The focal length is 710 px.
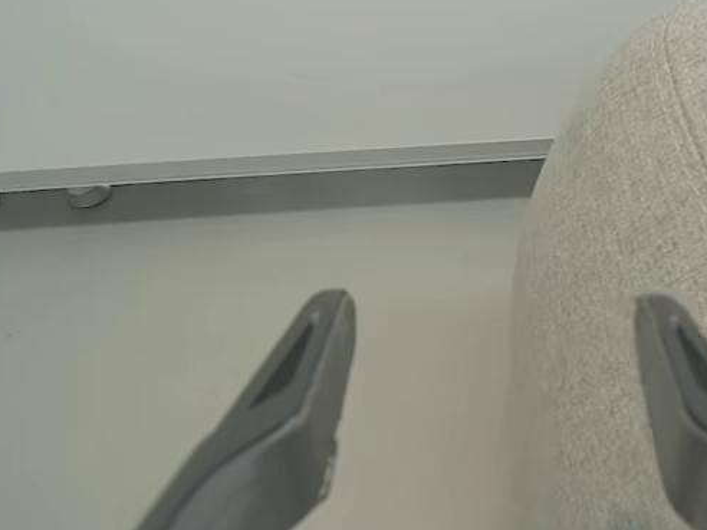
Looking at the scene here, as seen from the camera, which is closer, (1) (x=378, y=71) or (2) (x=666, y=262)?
(2) (x=666, y=262)

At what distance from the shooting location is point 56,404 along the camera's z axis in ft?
1.818

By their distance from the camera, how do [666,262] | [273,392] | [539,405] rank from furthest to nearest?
[539,405], [666,262], [273,392]

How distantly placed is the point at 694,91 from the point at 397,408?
358mm

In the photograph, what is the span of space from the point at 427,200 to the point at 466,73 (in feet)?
0.484

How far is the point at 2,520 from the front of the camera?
497 mm

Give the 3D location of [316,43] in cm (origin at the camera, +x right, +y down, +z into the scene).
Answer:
(-2.5, -16.1, 52.0)

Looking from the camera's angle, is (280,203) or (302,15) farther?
(280,203)

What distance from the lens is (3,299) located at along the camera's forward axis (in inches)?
25.18

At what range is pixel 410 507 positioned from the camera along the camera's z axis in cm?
45.2

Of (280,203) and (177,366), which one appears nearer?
(177,366)

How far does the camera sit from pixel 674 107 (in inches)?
7.37

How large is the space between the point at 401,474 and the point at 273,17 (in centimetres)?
32.9

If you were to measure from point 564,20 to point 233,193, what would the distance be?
1.142 ft

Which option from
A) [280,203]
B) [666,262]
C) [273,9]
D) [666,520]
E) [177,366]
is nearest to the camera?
[666,520]

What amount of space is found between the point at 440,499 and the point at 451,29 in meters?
0.327

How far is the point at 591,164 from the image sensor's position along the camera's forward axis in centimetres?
21.3

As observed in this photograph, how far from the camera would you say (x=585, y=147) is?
22.2 cm

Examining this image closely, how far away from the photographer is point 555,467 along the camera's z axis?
0.194 metres

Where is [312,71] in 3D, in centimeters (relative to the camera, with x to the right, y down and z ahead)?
(-2.9, -14.6, 53.8)

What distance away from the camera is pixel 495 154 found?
23.00 inches

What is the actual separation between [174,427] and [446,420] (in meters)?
0.192

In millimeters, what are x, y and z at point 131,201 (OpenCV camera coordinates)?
(-207, -60, 706)
